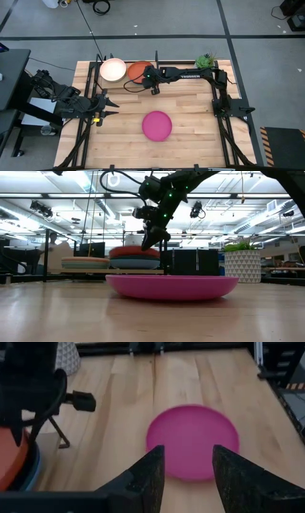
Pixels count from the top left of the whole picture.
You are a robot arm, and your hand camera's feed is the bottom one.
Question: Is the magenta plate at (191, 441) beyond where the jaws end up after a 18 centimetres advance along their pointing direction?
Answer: yes

